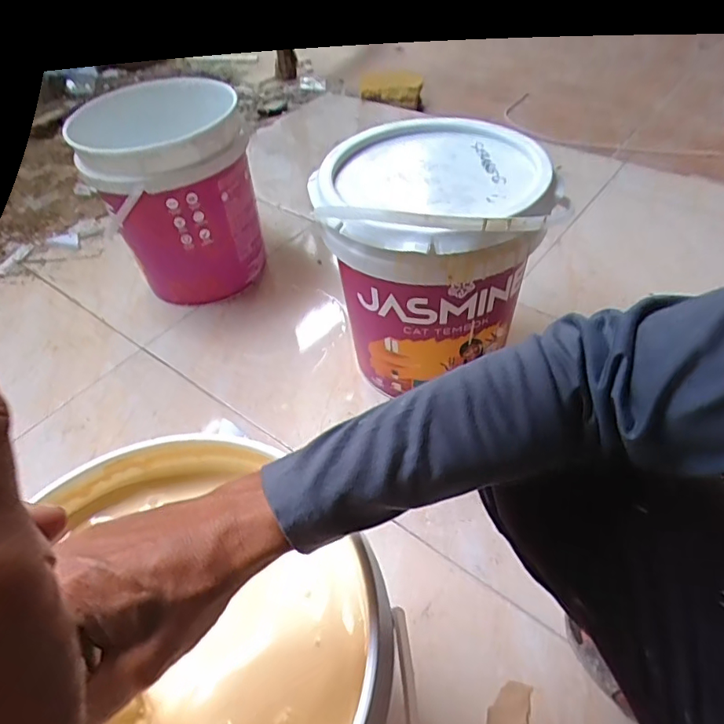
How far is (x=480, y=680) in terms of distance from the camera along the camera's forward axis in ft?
1.908

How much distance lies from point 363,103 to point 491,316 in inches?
54.41

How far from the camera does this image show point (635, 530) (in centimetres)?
35.8

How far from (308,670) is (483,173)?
608 mm

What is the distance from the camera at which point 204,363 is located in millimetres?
956

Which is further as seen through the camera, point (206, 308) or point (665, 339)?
point (206, 308)

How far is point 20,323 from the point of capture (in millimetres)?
1063

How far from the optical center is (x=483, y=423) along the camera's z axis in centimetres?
29.8

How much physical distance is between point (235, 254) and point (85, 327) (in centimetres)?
34.3

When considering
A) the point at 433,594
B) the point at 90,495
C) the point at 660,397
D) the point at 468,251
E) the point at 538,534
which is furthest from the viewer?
the point at 433,594

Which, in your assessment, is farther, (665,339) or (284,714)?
(284,714)

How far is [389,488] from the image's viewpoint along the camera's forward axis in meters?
0.287

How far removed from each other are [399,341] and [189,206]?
1.516ft

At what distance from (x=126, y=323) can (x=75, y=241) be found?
41.8cm

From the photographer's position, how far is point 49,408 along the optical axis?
91.1 centimetres

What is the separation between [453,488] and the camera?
0.313 meters

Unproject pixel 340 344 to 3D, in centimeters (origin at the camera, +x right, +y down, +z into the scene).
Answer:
(-4.0, -3.3, 95.6)

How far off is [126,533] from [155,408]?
66.3 centimetres

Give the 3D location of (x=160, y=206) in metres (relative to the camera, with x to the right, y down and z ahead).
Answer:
(-0.345, -0.266, 0.889)

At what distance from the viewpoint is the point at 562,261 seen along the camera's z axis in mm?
1085

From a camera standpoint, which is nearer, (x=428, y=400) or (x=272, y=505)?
(x=272, y=505)

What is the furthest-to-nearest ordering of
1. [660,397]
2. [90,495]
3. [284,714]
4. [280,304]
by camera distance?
[280,304]
[90,495]
[284,714]
[660,397]

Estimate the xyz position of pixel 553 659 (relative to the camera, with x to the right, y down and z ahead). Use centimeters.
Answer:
(21.8, 33.8, 58.9)
